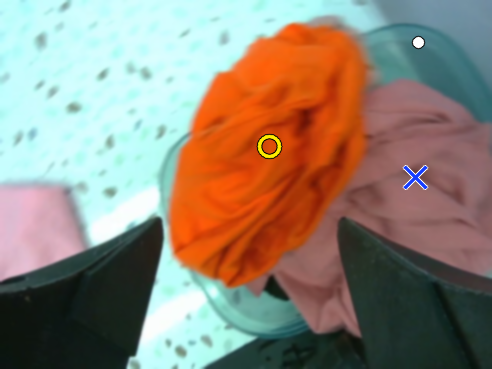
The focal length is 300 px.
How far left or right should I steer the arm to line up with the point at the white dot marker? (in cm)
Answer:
Right: 17.8 centimeters.
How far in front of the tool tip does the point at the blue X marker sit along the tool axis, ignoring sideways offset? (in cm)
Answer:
8.7 centimeters.
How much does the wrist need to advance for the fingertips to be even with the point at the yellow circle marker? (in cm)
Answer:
8.2 centimeters.
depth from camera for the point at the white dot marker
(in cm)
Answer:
31.7 centimeters.
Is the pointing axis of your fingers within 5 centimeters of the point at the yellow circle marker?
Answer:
Yes.
